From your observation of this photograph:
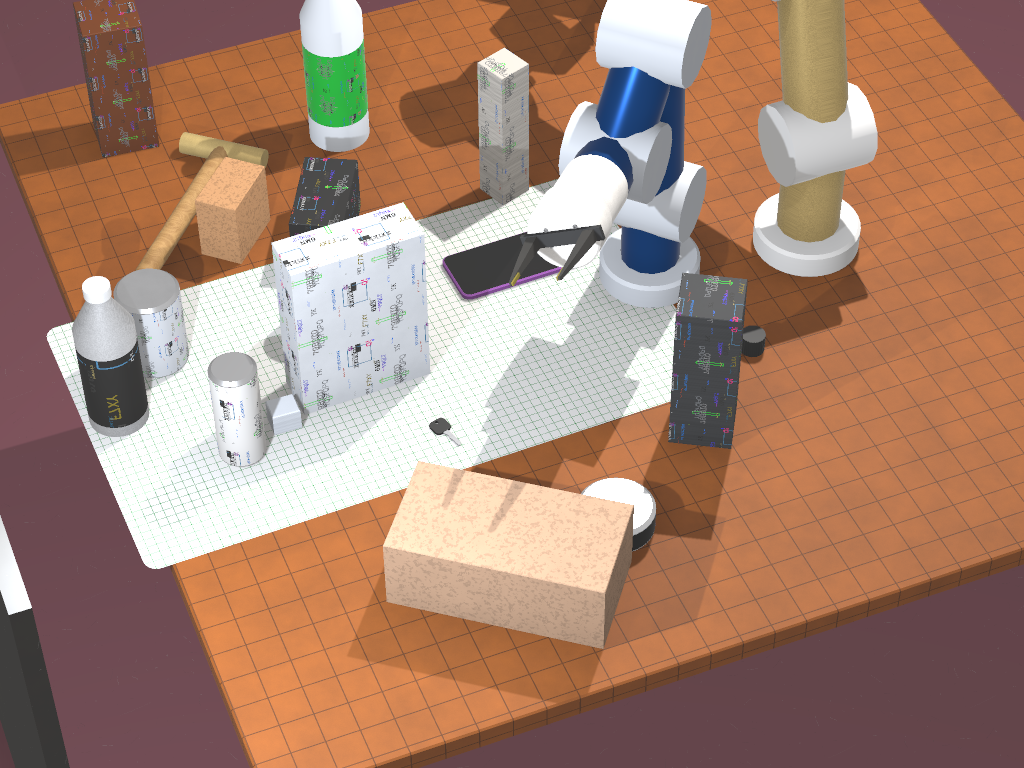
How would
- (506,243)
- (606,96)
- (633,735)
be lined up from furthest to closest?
(633,735)
(506,243)
(606,96)

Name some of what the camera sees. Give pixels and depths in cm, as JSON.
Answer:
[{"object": "box", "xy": [509, 554], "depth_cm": 245.5}]

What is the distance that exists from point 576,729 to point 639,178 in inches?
39.34

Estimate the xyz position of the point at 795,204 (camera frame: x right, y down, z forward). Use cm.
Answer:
(33.3, -21.1, 282.9)

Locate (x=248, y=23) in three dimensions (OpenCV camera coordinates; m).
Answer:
(-0.484, -0.663, 4.436)

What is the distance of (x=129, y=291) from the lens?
8.866 feet

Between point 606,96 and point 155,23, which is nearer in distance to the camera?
point 606,96

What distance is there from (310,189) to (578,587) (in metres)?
0.70

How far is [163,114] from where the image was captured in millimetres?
3091

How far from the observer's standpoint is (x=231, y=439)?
2629 millimetres

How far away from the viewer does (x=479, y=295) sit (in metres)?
2.85

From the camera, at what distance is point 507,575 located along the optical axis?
244.3 centimetres

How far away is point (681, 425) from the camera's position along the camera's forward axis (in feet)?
8.74

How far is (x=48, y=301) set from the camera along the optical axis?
392.5 centimetres

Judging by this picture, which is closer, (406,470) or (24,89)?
(406,470)

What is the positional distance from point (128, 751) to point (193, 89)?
90.9 centimetres

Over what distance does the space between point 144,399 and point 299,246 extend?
0.867 ft

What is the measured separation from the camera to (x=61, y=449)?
145.52 inches
